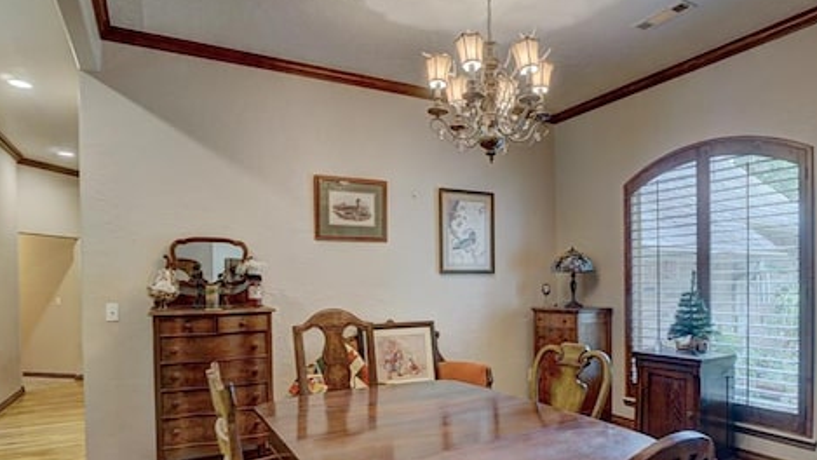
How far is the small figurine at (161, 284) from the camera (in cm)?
365.8
